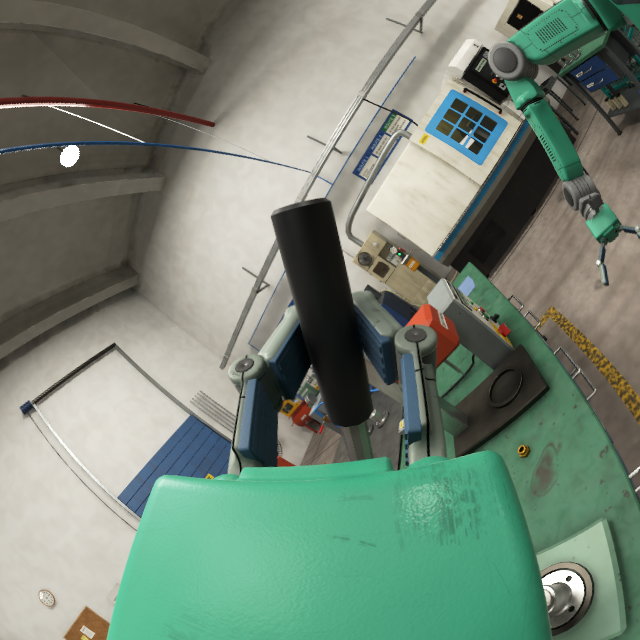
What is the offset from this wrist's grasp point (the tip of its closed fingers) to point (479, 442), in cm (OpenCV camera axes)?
(43.7, 33.7, 49.4)

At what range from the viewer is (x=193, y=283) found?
20.428 ft

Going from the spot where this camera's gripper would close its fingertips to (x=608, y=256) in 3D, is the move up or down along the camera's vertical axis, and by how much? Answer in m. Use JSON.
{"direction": "up", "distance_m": 0.447}

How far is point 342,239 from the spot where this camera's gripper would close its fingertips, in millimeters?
4947

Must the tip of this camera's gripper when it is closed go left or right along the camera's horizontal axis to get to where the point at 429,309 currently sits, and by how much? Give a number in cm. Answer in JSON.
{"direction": "right", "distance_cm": 26.5}

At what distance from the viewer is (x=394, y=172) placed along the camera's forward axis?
8.811 feet

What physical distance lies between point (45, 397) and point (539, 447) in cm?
688.3

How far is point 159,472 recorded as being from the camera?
393.3 centimetres

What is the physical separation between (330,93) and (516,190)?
354.3 cm

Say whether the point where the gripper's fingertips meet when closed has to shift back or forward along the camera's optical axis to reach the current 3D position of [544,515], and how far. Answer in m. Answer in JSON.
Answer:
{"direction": "forward", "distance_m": 0.181}

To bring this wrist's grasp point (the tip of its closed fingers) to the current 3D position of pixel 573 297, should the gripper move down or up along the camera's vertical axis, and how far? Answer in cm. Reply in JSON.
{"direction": "up", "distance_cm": 16.6}

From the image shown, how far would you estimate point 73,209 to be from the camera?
3870 mm

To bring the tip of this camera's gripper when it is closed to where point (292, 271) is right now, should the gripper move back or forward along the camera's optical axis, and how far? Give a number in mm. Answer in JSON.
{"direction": "back", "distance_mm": 29}

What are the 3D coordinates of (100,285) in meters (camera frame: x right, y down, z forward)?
(-5.762, -0.906, 5.557)

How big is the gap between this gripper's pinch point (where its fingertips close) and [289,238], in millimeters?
50

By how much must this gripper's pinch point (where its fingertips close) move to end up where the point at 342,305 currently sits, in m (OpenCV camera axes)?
(0.002, -0.009, -0.025)

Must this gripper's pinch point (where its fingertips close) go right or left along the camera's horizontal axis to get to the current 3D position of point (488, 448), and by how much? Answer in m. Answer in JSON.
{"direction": "right", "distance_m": 0.455}

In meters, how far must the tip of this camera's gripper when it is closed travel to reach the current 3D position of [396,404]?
1.377

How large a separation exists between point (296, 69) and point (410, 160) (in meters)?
3.411

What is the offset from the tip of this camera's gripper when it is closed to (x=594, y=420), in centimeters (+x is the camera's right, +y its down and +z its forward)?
(55.1, 20.0, 20.2)
